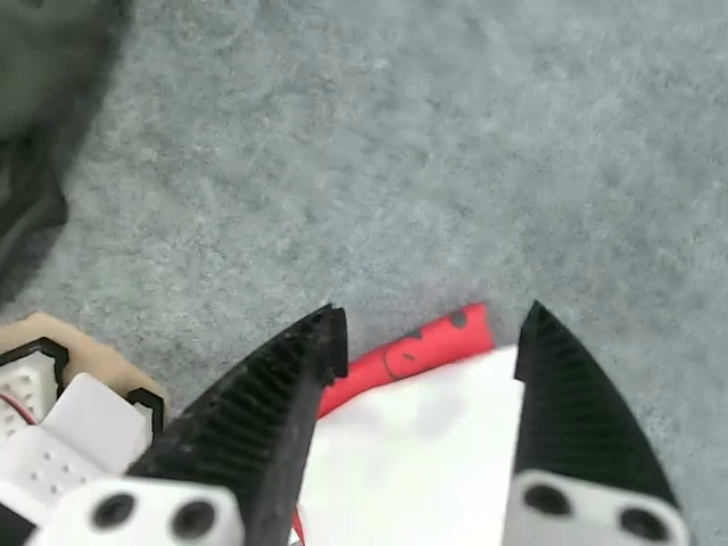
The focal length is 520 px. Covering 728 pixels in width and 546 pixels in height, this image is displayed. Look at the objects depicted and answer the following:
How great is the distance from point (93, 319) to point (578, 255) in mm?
251

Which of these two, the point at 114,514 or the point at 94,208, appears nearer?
the point at 114,514

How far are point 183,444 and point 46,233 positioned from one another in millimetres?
199

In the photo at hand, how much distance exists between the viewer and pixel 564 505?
7.3 centimetres

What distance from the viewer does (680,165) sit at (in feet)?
0.861

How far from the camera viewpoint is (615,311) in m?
0.290

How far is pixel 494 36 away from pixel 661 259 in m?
0.151

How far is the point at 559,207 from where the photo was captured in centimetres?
26.3

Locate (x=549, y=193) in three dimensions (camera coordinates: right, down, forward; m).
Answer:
(0.096, -0.036, 0.260)

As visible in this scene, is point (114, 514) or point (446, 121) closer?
point (114, 514)

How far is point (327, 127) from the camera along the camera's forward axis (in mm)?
237

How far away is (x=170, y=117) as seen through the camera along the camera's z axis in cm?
23.0

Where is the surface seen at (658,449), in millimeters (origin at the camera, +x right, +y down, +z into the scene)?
(191, 118, 330)

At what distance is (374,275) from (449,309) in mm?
47

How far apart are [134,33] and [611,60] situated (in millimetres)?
212

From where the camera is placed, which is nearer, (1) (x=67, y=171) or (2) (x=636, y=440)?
(2) (x=636, y=440)

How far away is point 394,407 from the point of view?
27.0cm

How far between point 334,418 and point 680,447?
0.231 meters

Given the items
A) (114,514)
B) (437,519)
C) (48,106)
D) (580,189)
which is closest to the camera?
(114,514)

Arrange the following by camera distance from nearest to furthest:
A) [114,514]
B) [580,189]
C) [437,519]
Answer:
[114,514], [580,189], [437,519]

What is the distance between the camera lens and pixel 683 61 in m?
0.245

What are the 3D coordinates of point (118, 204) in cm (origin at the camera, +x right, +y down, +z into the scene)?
(-11.1, -2.9, 24.1)

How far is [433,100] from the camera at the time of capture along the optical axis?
0.238m
